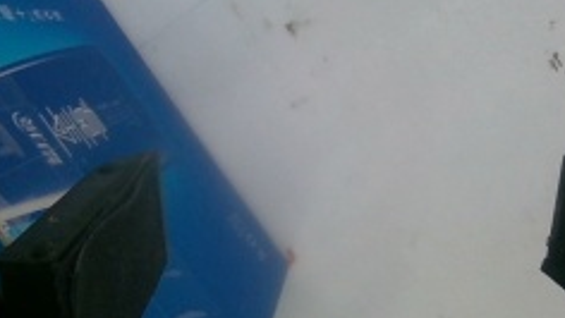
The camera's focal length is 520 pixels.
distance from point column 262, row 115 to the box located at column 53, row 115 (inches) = 5.1
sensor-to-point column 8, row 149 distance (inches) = 6.3
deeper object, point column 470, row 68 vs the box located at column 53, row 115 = point column 470, row 68
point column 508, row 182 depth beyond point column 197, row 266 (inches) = 2.7
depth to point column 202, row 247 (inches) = 9.3
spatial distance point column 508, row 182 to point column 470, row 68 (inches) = 2.8
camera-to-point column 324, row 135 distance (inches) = 11.7
